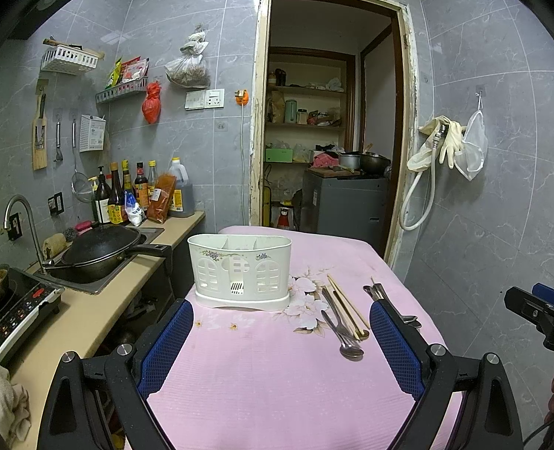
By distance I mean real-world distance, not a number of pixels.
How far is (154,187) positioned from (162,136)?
234 mm

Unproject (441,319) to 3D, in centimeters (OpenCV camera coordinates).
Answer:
(73.1, 40.6, 74.2)

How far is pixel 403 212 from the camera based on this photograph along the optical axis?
87.1 cm

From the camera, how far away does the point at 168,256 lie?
497mm

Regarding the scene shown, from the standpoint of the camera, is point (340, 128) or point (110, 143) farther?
point (340, 128)

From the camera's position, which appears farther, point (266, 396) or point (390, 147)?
point (390, 147)

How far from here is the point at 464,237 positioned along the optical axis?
2.205 feet

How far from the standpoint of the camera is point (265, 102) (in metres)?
0.895

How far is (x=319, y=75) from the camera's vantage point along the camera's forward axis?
192.3 centimetres

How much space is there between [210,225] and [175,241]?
0.342m

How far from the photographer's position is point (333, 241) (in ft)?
2.346

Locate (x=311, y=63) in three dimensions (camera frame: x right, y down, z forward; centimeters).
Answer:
(33.9, -166.3, 187.5)

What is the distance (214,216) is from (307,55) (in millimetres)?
1882

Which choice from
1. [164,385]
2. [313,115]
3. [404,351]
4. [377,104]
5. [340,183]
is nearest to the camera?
[404,351]

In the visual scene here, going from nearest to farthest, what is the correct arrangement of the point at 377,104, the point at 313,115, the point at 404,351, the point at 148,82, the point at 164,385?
the point at 404,351, the point at 164,385, the point at 148,82, the point at 377,104, the point at 313,115

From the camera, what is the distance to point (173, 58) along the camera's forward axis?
0.749 m

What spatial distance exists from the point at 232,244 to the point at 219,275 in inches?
3.07

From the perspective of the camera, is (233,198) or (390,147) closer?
(233,198)

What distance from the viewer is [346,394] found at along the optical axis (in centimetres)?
23.0

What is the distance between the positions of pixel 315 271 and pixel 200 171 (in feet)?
2.241

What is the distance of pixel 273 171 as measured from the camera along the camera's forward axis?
2158mm

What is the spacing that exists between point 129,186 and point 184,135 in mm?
335

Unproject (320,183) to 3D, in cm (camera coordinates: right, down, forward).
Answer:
(26.4, -25.4, 136.3)
